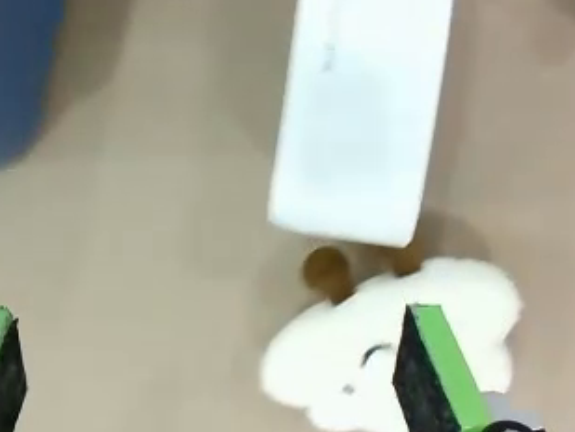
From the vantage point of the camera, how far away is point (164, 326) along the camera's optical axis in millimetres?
306

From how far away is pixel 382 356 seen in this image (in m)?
0.246

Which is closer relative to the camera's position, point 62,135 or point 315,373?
point 315,373

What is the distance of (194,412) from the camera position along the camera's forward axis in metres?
0.313

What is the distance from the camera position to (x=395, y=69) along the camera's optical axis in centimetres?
20.0

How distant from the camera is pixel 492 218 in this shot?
0.273 m

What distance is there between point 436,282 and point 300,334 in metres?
0.056

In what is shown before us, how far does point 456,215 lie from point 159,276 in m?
0.134

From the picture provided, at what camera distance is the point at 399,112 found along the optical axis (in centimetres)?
20.2

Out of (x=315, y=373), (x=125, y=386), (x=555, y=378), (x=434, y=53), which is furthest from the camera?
(x=125, y=386)

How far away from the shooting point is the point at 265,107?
280 millimetres

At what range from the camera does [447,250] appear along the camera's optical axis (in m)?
0.279

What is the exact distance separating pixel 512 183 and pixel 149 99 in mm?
159

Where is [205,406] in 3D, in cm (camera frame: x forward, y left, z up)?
(31.1, 3.7, -9.1)

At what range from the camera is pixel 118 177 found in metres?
0.297

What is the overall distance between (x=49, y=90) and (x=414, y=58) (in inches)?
7.00

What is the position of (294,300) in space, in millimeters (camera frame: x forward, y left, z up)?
(294, -4, -37)

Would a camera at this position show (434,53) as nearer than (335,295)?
Yes

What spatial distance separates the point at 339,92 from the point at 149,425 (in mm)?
200

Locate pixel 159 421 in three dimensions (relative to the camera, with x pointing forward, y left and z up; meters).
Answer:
(0.317, 0.060, -0.102)

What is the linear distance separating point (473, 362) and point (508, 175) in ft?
0.251

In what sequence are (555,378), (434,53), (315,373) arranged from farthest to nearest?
(555,378) > (315,373) > (434,53)
